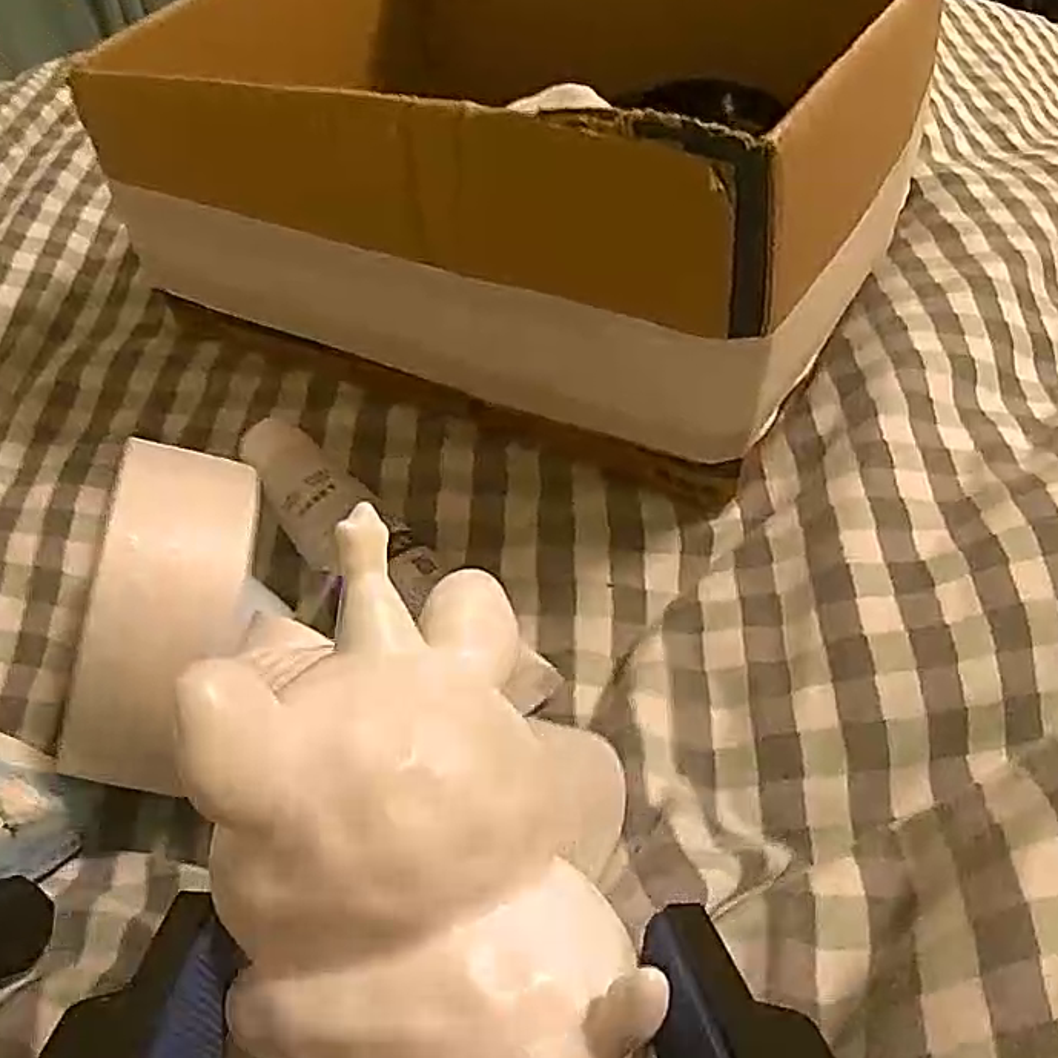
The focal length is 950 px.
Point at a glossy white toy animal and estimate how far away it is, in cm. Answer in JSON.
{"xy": [446, 989], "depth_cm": 10.2}
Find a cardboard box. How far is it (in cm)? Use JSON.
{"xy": [318, 158], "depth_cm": 20.7}
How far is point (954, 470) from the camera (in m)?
0.213
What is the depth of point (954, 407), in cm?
22.8
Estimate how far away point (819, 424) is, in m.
0.240
